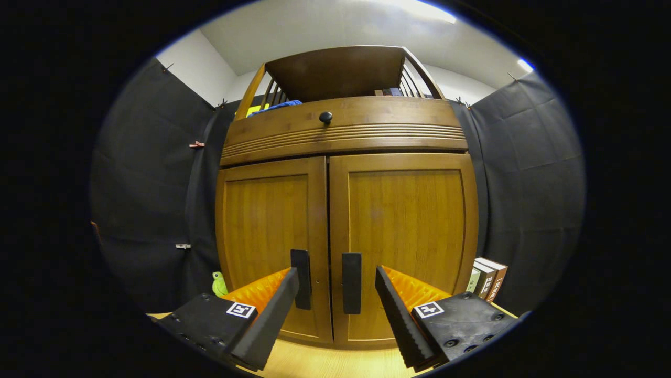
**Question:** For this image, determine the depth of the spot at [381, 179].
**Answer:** 0.278 metres.

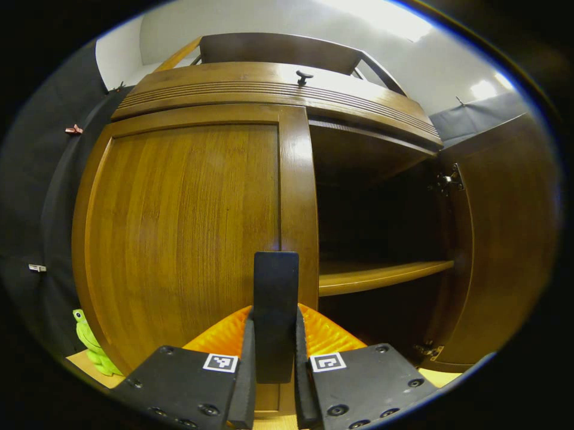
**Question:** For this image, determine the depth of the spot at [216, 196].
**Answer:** 0.158 metres.

